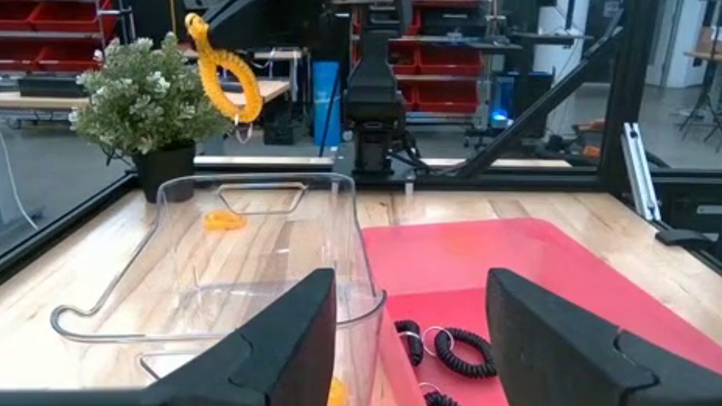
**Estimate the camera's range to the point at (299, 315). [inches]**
I'd say 3.2 inches.

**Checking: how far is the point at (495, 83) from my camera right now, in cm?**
Looks like 366.5 centimeters.

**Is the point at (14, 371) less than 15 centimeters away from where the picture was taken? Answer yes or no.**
No.

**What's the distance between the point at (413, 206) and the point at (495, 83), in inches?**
126.8 inches or so.

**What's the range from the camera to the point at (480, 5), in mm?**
About 3462 millimeters from the camera.

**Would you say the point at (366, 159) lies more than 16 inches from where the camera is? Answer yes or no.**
Yes.

